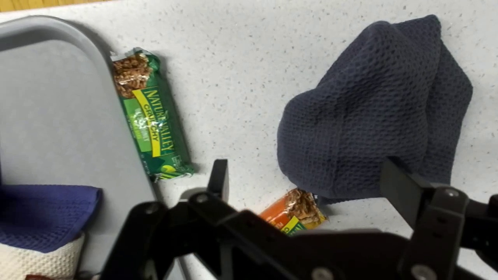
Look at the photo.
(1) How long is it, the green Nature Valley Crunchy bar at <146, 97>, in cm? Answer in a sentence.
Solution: The span of the green Nature Valley Crunchy bar at <146, 97> along its longest direction is 12.7 centimetres.
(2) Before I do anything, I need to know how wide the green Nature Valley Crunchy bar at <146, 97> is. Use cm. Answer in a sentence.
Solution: The estimated width of the green Nature Valley Crunchy bar at <146, 97> is 4.5 centimetres.
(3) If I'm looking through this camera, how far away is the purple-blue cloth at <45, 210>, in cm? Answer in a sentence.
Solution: In this image, the depth of the purple-blue cloth at <45, 210> is roughly 31.3 centimetres.
